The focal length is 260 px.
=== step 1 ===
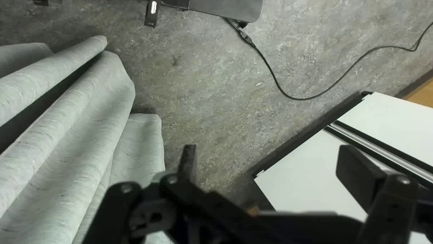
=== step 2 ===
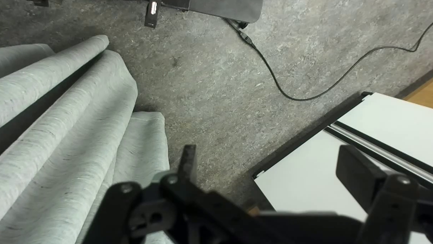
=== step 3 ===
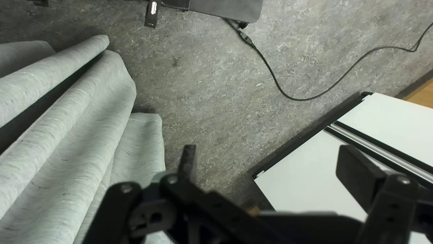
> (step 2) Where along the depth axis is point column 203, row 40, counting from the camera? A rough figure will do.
Depth: 108 centimeters.
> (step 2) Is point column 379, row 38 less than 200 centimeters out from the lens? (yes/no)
Yes.
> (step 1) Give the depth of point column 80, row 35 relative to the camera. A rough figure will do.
About 97 centimeters.
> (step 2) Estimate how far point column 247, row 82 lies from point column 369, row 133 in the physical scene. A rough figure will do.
My estimate is 60 centimeters.
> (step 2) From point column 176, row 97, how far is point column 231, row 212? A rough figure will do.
Straight line: 107 centimeters.
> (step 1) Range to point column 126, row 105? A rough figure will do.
Estimated at 79 centimeters.
